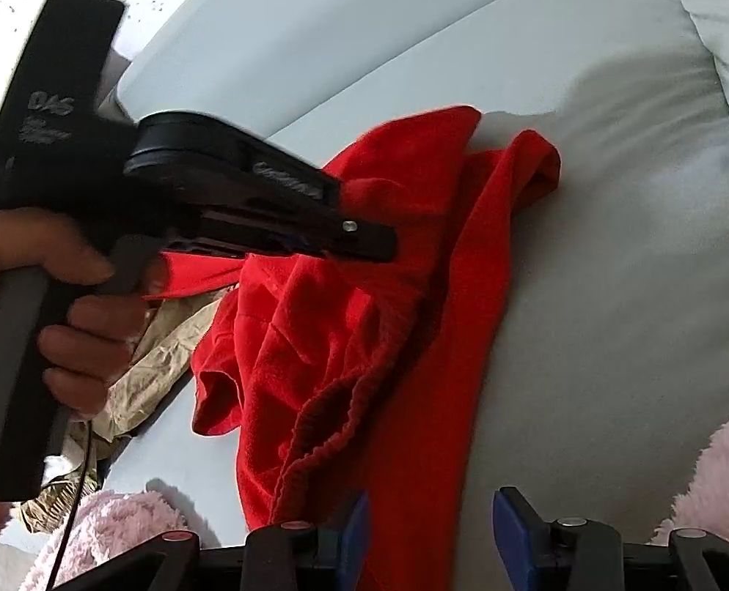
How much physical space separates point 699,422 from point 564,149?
0.741 ft

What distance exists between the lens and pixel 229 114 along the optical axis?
873 mm

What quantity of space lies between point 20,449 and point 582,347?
0.852 ft

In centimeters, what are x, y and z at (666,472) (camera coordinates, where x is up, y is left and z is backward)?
(-7.3, -12.7, -19.7)

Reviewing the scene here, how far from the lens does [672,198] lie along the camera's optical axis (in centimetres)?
27.6

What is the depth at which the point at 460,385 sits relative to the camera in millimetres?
270

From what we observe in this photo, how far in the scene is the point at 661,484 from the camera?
0.195m

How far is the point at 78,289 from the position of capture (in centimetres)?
18.4

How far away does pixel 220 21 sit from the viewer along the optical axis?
30.26 inches

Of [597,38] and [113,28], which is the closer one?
[113,28]

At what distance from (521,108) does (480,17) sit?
0.239 metres

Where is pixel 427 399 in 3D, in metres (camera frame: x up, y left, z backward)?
(-0.051, -0.031, -0.265)

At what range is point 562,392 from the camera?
254mm

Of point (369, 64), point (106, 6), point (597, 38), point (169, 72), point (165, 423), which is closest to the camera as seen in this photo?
point (106, 6)

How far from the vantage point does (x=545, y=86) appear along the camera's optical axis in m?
0.419

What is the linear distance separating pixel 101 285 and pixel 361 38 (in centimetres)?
62.3

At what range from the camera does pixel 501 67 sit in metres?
0.485

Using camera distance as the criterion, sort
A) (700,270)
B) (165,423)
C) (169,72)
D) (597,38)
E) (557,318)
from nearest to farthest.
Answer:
(700,270)
(557,318)
(597,38)
(165,423)
(169,72)

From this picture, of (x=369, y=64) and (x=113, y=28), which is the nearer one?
(x=113, y=28)

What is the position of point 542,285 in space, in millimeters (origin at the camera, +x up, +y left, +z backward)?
(7, -102, -304)

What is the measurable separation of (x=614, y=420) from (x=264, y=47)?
746 millimetres

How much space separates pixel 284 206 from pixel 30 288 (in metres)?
0.101

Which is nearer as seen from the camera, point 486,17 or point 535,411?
point 535,411
